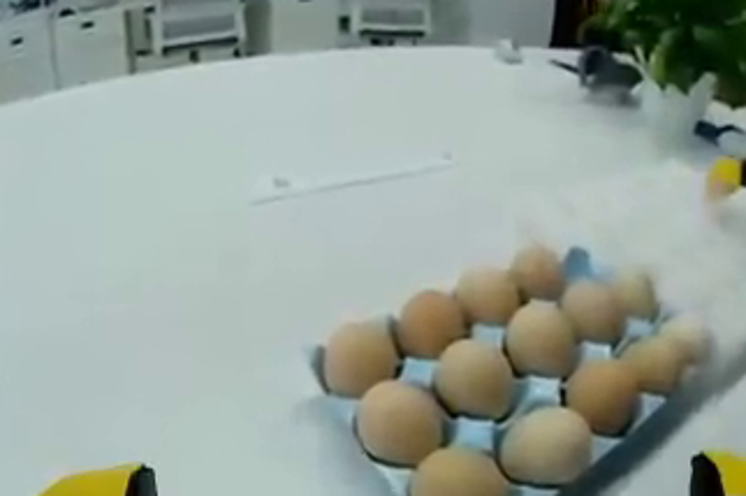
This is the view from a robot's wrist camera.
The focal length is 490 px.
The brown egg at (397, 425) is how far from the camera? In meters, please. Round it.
0.21 meters or so.
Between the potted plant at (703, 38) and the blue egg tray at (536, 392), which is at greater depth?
The potted plant is further.
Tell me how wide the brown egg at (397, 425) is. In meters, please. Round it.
Something like 0.04 meters.
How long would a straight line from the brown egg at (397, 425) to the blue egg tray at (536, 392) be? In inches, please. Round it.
Around 3 inches.
